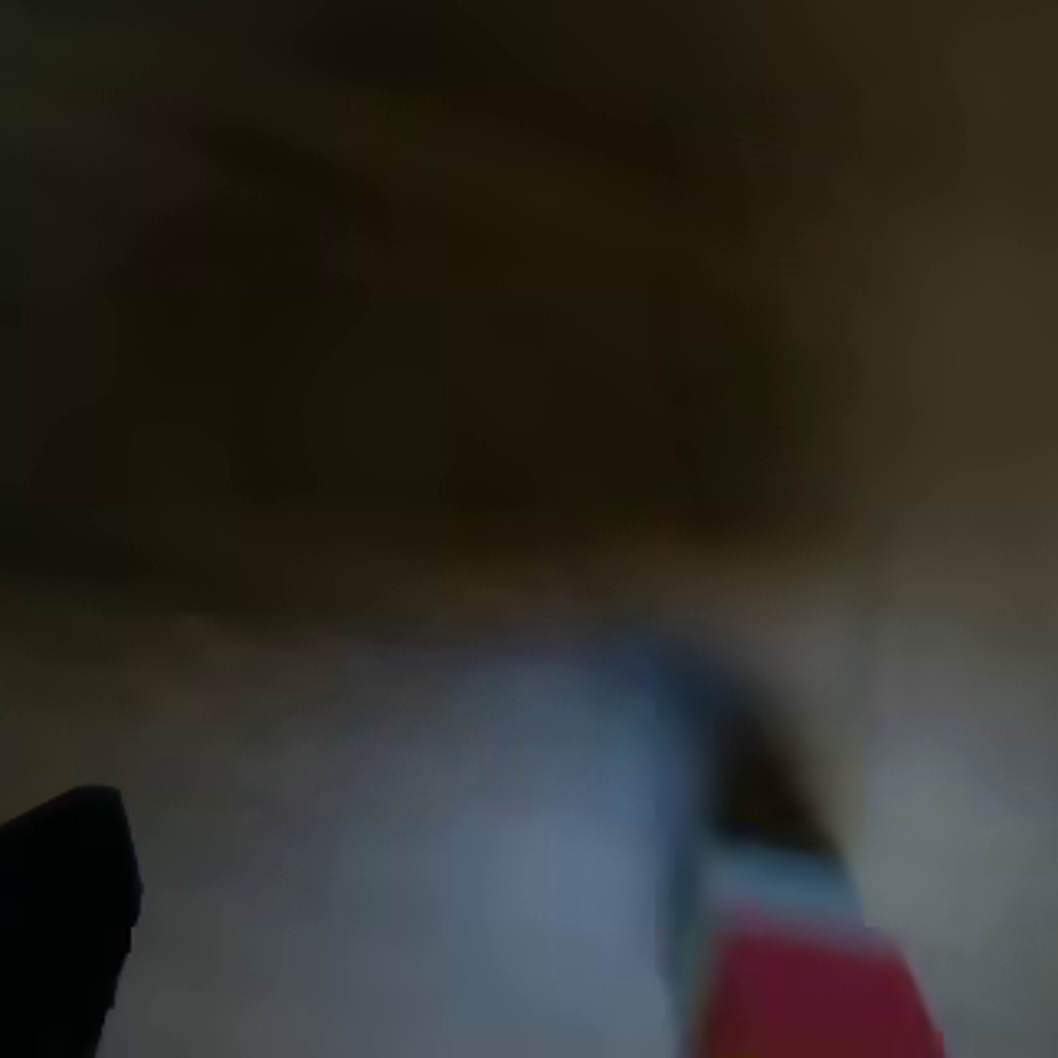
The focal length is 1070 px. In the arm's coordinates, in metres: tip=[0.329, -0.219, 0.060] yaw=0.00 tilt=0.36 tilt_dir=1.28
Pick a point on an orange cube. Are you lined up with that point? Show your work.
Orange cube: pixel (804, 984)
Spot straight below the gripper: (614, 649)
Offset right in the image ≈ 0.022 m
Offset up in the image ≈ -0.029 m
Image right, in the arm's axes = (cos(yaw), sin(yaw)) = (cos(0.00), sin(0.00)) = (1.000, 0.000)
Image up, in the arm's axes = (-sin(yaw), cos(yaw)) = (0.000, 1.000)
Move = offset right × image right + offset up × image up = 0.022 × (1.000, 0.000) + (-0.029) × (0.000, 1.000) = (0.022, -0.029) m
Goal = tip + move = (0.329, -0.219) + (0.022, -0.029) = (0.351, -0.248) m
Length of the move = √(0.022² + (-0.029)²) = 0.036 m
Lined up (within 0.02 m)? 0.036 ≥ 0.02, so no
